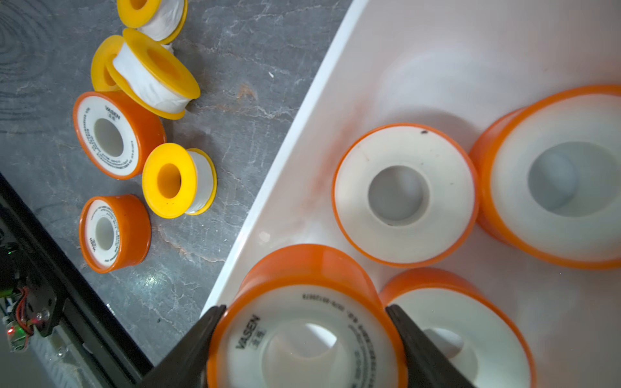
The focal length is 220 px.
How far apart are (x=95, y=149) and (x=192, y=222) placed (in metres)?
0.11

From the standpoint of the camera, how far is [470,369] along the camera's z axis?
106 millimetres

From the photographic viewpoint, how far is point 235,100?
0.18 meters

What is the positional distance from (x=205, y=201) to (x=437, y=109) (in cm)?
18.2

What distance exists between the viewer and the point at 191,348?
0.210ft

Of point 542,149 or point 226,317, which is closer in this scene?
point 226,317

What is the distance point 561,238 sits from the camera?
0.306 feet

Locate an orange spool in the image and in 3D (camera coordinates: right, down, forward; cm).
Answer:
[312, 265], at (0.3, 2.5, 7.9)

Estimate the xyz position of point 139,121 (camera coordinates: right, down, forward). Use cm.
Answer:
(-13.7, -5.6, 18.0)

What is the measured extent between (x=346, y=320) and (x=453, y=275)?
87 millimetres

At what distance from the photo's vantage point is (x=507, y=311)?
0.390 ft

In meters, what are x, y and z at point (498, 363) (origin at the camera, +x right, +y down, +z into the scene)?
(0.089, 0.073, 0.099)

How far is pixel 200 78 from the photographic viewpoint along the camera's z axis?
19.6 cm

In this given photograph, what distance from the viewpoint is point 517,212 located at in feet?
0.32

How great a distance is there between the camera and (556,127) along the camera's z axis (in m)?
0.09

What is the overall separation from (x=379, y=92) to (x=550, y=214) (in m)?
0.10

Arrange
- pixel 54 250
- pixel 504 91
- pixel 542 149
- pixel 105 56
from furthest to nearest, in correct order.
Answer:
pixel 54 250 > pixel 105 56 > pixel 504 91 > pixel 542 149

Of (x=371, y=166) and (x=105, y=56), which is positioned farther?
(x=105, y=56)
